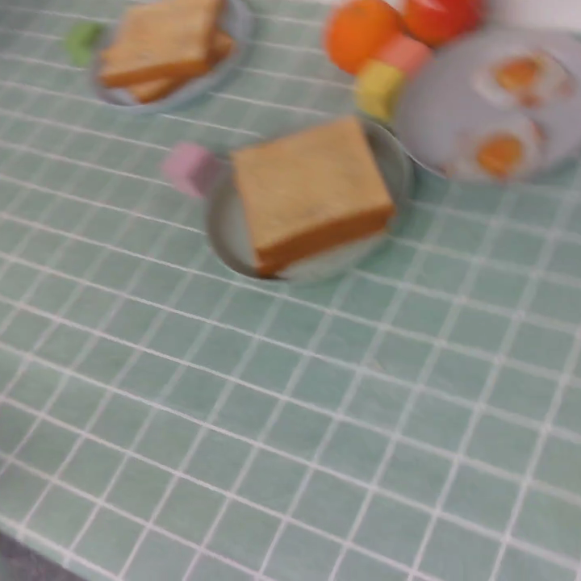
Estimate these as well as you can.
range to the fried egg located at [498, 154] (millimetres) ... 625
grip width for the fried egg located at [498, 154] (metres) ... 0.085
